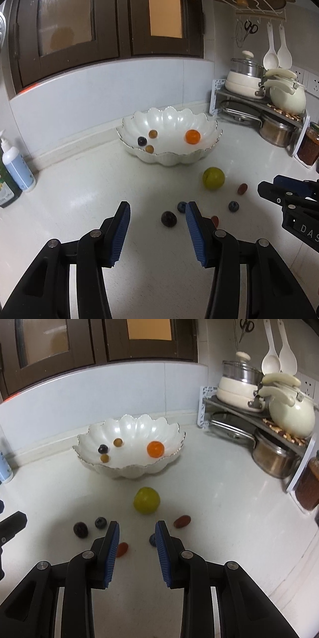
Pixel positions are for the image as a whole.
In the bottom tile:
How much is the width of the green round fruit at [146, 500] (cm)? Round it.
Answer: Approximately 4 cm.
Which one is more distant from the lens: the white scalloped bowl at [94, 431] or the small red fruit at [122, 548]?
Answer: I'd go with the white scalloped bowl.
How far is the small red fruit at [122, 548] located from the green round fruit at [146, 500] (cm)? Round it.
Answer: Approximately 9 cm.
